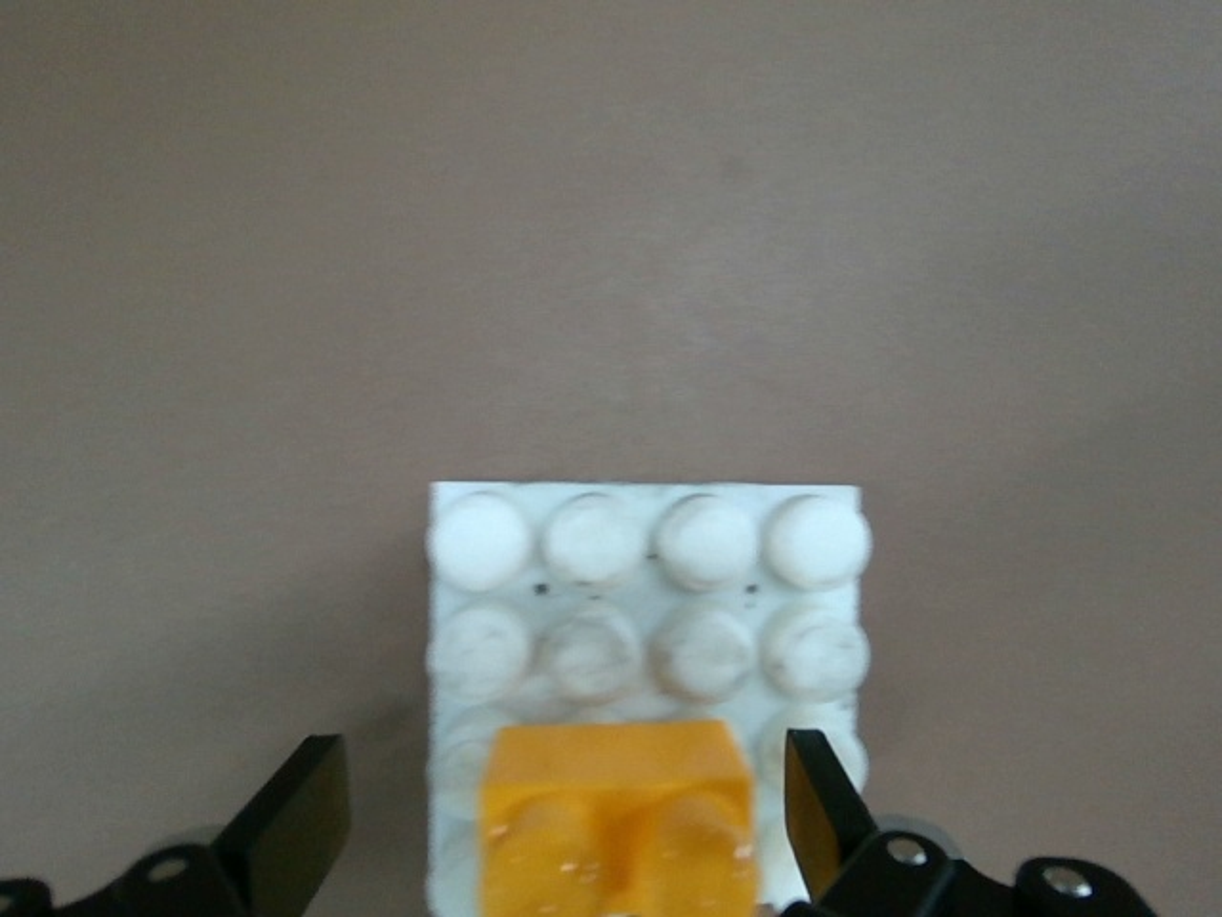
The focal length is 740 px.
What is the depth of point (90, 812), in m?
0.218
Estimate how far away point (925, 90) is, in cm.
23.2
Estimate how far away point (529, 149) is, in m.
0.226
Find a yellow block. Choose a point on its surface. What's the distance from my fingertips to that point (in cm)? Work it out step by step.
Where the fingertips would meet: pixel (570, 746), depth ≈ 16.4 cm
Yellow block: pixel (611, 828), depth ≈ 16.5 cm
Ahead = object depth - fingertip depth = 16.5 - 16.4 = 0.1 cm
Right of the fingertips ≈ 0.9 cm
Down from the fingertips ≈ 1.9 cm
Distance = √(ahead² + right² + down²) = √(0.1² + 0.9² + 1.9²) = 2.1 cm
